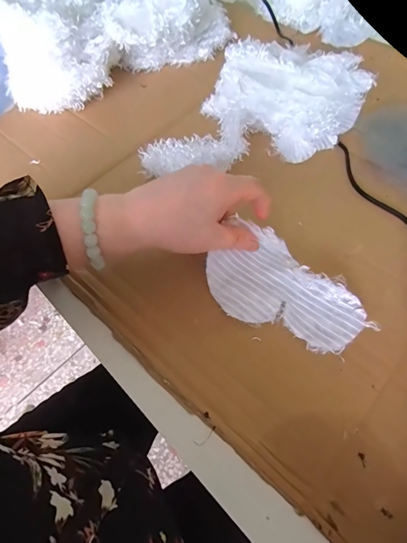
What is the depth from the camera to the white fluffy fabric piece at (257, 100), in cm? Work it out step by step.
Opposite edges: (140, 149), (348, 129)
Actual size across the view: about 24.3 cm
Size in pixels = sqrt((348 - 140)^2 + (149 - 129)^2) = 209 px
Focal length: about 330 px
Depth = focal length * actual size / size in pixels = 330 * 24.3 / 209 = 38.4 cm
